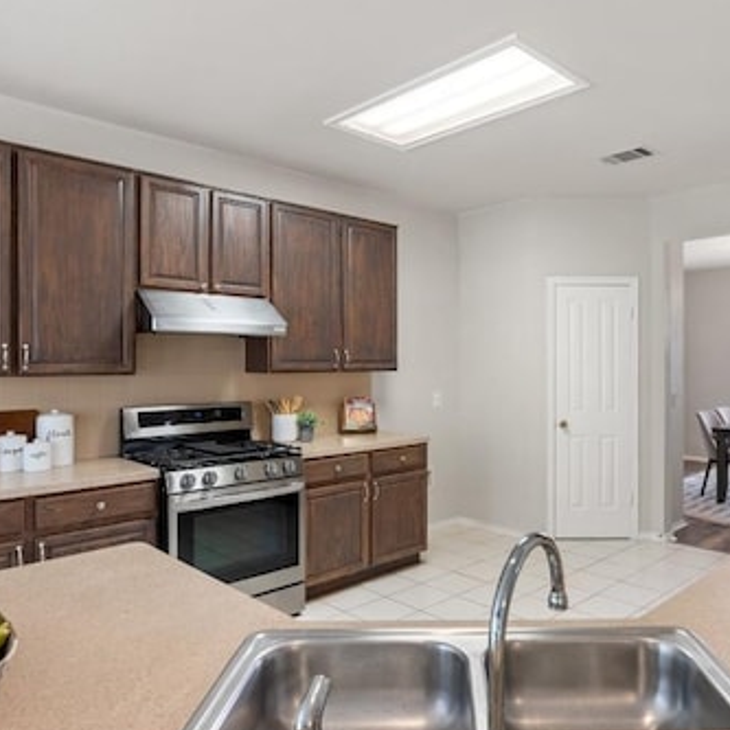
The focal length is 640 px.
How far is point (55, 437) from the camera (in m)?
3.164
